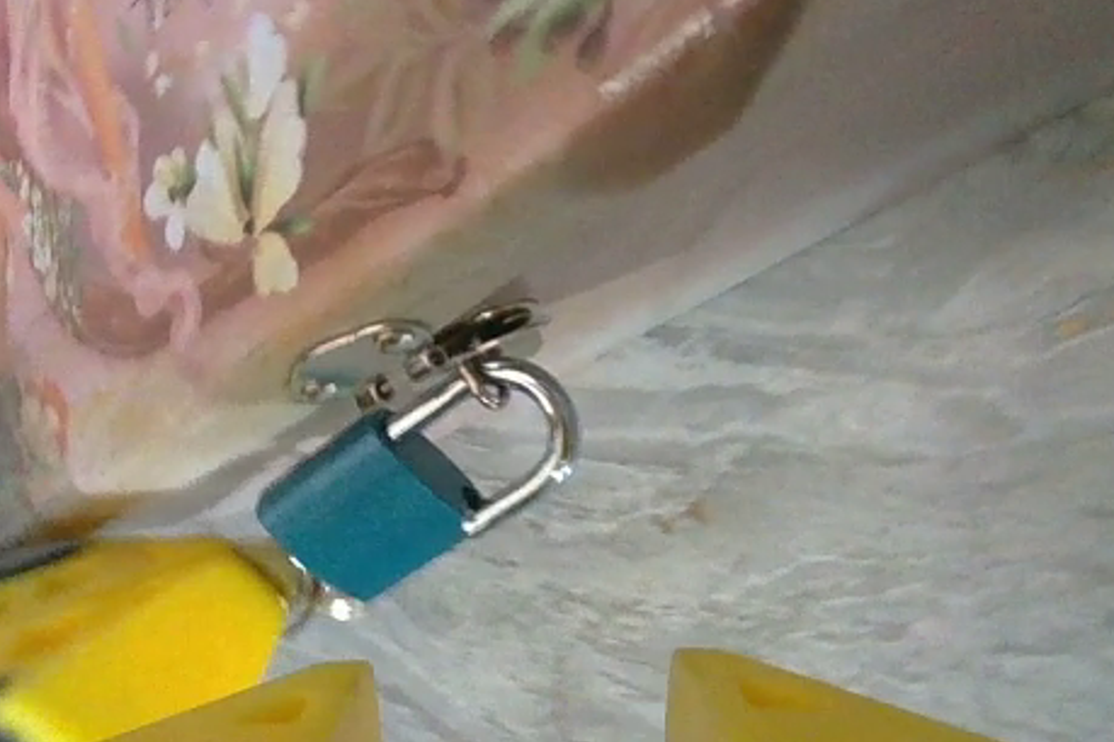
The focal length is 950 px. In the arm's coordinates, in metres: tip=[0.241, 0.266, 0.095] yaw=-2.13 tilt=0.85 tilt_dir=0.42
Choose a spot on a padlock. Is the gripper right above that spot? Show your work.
Padlock: at (370, 503)
Going straight down, the gripper lands at: (864, 559)
Error right in the picture: about -0.044 m
Error up in the picture: about 0.012 m
Picture right, in the arm's axes = (cos(yaw), sin(yaw)) = (cos(-2.13), sin(-2.13)) = (-0.531, -0.848)
Picture up, in the arm's axes = (-sin(yaw), cos(yaw)) = (0.848, -0.531)
Move = error right * picture right + error up * picture up = -0.044 * (-0.531, -0.848) + 0.012 * (0.848, -0.531) = (0.034, 0.031) m
Target = tip + move = (0.241, 0.266) + (0.034, 0.031) = (0.275, 0.297) m
Length of the move = sqrt(0.034^2 + 0.031^2) = 0.046 m
Lined up (within 0.02 m)? 0.046 >= 0.02, so no
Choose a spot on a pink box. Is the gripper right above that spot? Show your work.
Pink box: at (343, 32)
Going straight down, the gripper lands at: (864, 559)
Error right in the picture: about -0.018 m
Error up in the picture: about 0.069 m
Picture right, in the arm's axes = (cos(yaw), sin(yaw)) = (cos(-2.13), sin(-2.13)) = (-0.531, -0.848)
Picture up, in the arm's axes = (-sin(yaw), cos(yaw)) = (0.848, -0.531)
Move = error right * picture right + error up * picture up = -0.018 * (-0.531, -0.848) + 0.069 * (0.848, -0.531) = (0.068, -0.021) m
Target = tip + move = (0.241, 0.266) + (0.068, -0.021) = (0.309, 0.245) m
Length of the move = sqrt(0.068^2 + (-0.021)^2) = 0.071 m
Lined up (within 0.02 m)? 0.071 >= 0.02, so no
